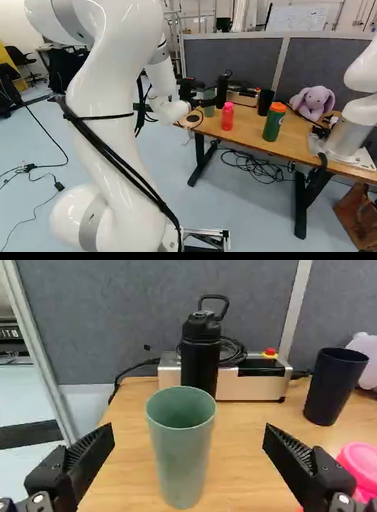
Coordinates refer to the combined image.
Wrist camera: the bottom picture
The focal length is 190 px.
Is the green cup at <182, 460> or is the pink bottle at <375, 477> the farther one from the camera?

green cup

How wide do my fingers need to spread to hold the green cup at <182, 460>? Measure in cm.

7.1

The metal box at <259, 381> vs the black bottle at <200, 357>, which is nearer the lens?

black bottle

At what distance from the camera does the wooden table at <238, 481> appear? Measure in cm.

32.5

